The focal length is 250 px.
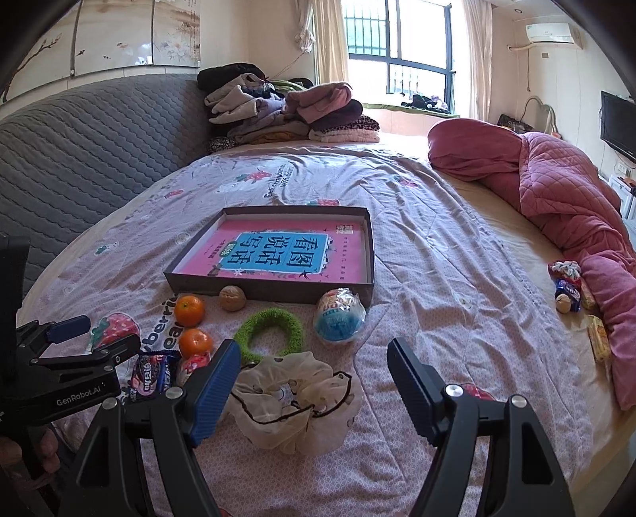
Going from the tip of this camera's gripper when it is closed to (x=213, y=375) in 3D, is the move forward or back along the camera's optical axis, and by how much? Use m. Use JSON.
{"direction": "back", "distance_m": 0.045}

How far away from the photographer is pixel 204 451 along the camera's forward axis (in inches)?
6.34

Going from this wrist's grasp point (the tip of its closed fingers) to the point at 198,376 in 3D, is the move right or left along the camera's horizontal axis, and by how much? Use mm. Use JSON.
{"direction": "left", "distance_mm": 47}

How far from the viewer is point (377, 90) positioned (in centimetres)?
241.8

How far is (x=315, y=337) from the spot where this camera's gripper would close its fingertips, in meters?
0.133

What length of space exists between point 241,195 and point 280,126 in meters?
0.866

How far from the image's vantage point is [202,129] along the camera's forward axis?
3.672 ft

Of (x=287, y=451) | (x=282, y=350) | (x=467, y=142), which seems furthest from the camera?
(x=467, y=142)

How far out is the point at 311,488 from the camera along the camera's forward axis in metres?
0.140

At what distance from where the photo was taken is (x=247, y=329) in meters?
0.245

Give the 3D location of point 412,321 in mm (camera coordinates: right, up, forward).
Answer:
(112, -50, 265)

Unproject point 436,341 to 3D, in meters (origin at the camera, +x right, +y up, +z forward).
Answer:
(0.136, -0.072, 0.246)

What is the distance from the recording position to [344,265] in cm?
35.3

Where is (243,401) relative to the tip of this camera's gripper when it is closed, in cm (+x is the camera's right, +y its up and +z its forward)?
(-5.6, -5.8, 3.6)

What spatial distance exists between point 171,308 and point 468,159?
92.3cm

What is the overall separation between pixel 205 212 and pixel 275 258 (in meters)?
0.279

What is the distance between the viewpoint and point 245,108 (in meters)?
1.059

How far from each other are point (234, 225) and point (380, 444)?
0.452 metres

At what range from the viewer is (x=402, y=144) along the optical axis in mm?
1098

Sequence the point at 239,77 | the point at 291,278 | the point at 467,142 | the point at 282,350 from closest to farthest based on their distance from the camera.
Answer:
the point at 282,350 < the point at 291,278 < the point at 467,142 < the point at 239,77

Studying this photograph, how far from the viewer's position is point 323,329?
0.754 ft

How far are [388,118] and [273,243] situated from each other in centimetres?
272.2

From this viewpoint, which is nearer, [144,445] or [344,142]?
[144,445]

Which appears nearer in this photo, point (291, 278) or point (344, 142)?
point (291, 278)

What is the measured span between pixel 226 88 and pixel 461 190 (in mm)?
1362

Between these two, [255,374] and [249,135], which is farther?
[249,135]

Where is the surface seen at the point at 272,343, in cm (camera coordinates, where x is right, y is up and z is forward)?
(-4.6, -7.0, 25.1)
